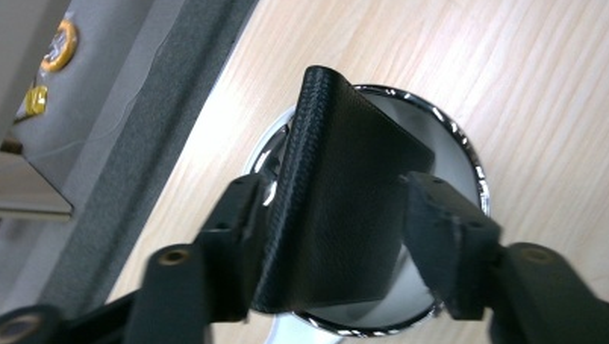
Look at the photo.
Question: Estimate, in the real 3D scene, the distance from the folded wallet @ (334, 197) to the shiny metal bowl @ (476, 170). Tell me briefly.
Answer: About 75 mm apart.

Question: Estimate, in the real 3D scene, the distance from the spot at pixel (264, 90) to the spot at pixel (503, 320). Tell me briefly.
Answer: About 287 mm apart.

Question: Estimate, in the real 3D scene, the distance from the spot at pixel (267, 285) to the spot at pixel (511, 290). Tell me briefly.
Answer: About 76 mm apart.

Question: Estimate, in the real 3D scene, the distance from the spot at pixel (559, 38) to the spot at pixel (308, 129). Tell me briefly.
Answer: About 216 mm apart.

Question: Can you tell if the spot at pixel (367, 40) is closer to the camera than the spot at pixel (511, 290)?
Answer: No

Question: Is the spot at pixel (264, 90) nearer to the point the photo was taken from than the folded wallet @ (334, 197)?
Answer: No

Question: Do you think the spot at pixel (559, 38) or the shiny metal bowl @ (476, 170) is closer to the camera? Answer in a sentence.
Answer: The shiny metal bowl @ (476, 170) is in front.

